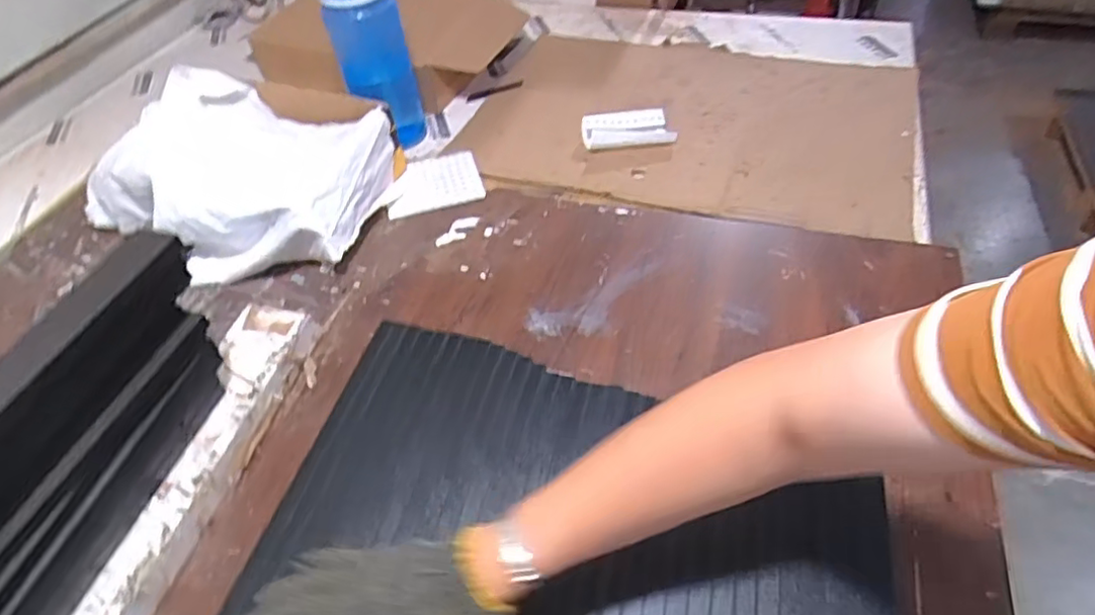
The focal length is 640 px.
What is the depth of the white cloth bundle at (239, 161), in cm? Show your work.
Edge pixels: (88, 179), (394, 179)
Physical span: about 40.7 cm
Span in the image = 394 - 88 = 306 px
Depth = focal length * physical span / span in the image = 640 * 40.7 / 306 = 85.1 cm
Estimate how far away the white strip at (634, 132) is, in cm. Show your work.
Edge pixels: (582, 141), (677, 133)
Physical span: about 13.9 cm
Span in the image = sqrt((677 - 582)^2 + (141 - 133)^2) = 95 px
Depth = focal length * physical span / span in the image = 640 * 13.9 / 95 = 93.6 cm
